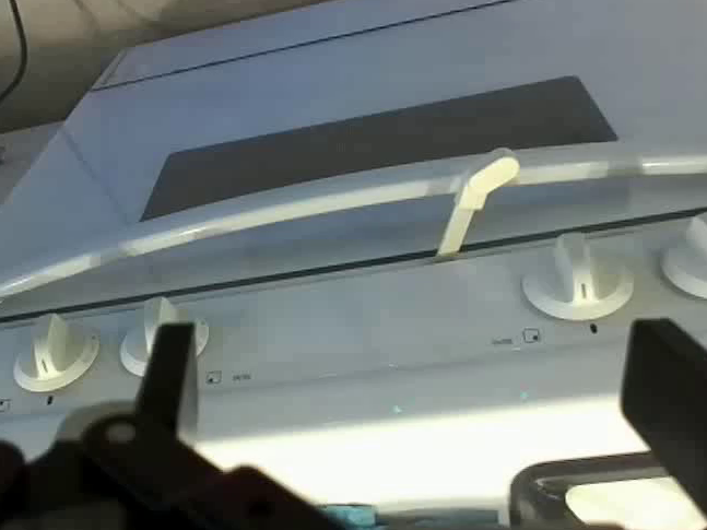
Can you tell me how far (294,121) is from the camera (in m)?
0.77

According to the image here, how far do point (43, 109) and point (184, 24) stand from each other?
0.986 ft

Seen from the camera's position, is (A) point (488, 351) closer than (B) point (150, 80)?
Yes

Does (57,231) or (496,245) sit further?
(57,231)

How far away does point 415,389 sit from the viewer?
44.6 centimetres

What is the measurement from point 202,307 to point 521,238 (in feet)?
0.69

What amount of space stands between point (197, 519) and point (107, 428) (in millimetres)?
30

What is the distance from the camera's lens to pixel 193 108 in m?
0.86

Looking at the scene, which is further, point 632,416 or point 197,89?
point 197,89

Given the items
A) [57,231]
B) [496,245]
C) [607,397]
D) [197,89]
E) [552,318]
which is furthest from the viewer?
[197,89]

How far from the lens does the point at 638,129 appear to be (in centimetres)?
61.4

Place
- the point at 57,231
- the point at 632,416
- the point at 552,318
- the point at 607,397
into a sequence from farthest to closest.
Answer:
the point at 57,231, the point at 552,318, the point at 607,397, the point at 632,416

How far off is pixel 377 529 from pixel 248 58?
0.66 meters

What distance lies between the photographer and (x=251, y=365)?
0.48m

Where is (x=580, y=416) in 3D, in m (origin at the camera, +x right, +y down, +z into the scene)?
(0.117, 0.079, 0.434)

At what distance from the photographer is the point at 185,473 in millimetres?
102

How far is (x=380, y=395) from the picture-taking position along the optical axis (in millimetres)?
448

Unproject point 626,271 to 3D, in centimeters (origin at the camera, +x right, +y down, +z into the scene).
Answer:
(15.1, 0.4, 47.0)

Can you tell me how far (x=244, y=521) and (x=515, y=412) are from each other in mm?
359

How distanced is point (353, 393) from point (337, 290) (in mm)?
85

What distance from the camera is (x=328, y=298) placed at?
1.672 ft

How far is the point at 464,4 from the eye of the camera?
3.172ft

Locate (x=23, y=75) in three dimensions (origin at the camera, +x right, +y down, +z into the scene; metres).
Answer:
(-0.559, -0.321, 1.302)
